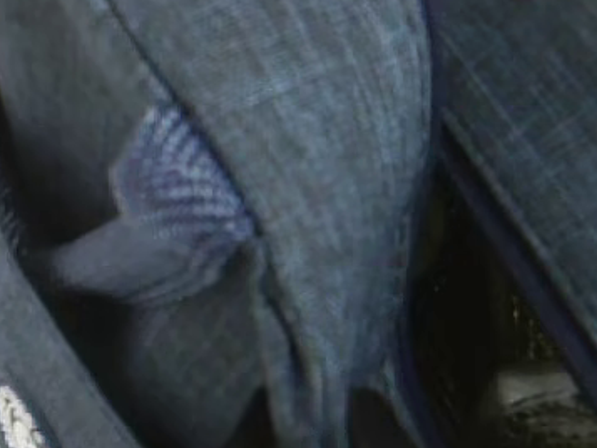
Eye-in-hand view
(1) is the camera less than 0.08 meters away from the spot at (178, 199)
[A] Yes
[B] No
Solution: [B] No
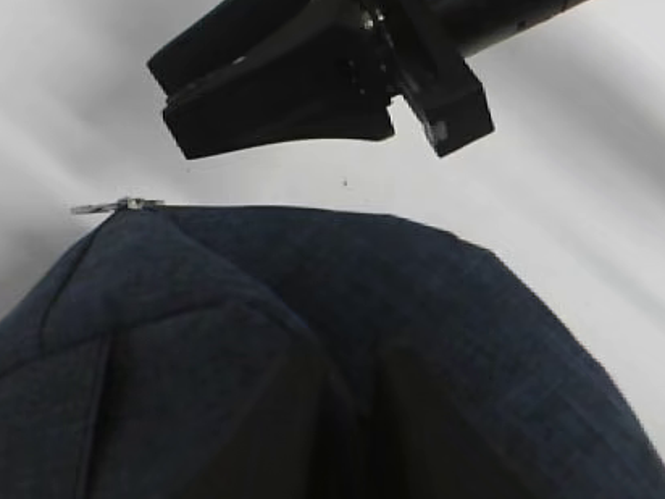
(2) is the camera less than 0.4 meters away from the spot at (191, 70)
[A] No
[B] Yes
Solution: [B] Yes
